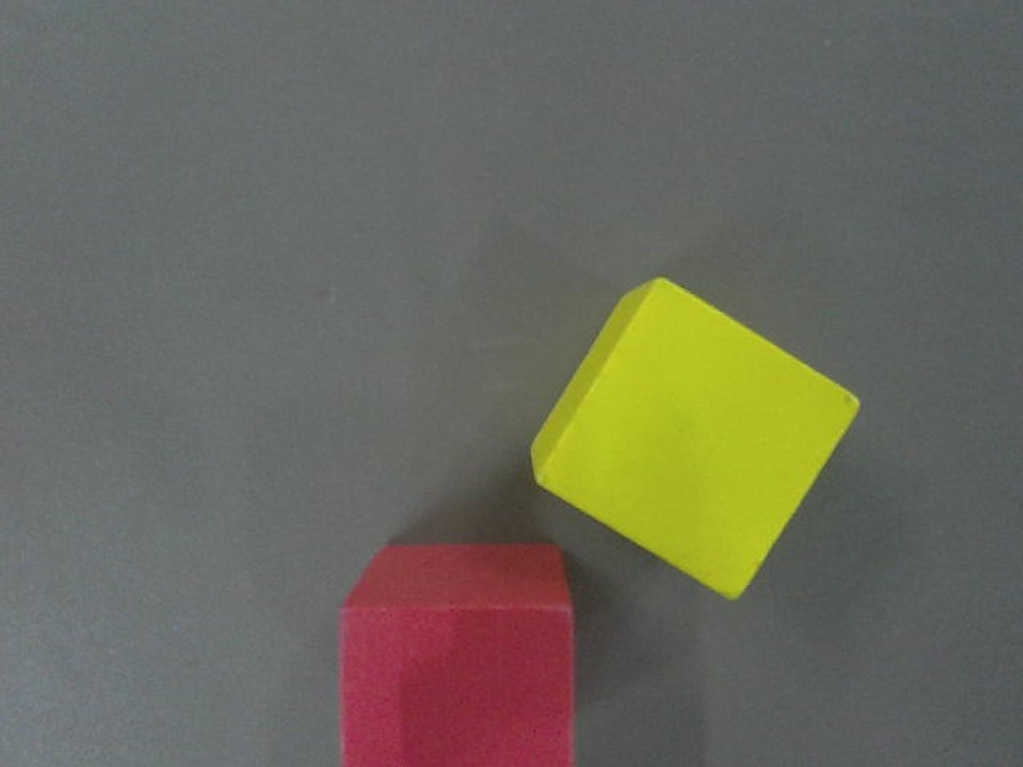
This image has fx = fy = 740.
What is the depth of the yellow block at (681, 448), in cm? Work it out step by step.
Real span ≈ 4.9 cm
Opposite edges: (627, 536), (753, 332)
Apparent span = √((753 − 627)² + (536 − 332)²) = 240 px
Depth = focal length × real span ÷ apparent span = 740 × 4.9 ÷ 240 = 15.1 cm
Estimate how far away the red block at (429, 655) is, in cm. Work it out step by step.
Real span ≈ 4.8 cm
Opposite edges: (342, 655), (573, 655)
Apparent span = 573 − 342 = 231 px
Depth = focal length × real span ÷ apparent span = 740 × 4.8 ÷ 231 = 15.4 cm
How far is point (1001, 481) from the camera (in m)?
0.20
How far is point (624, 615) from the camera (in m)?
0.21
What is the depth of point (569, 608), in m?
0.16
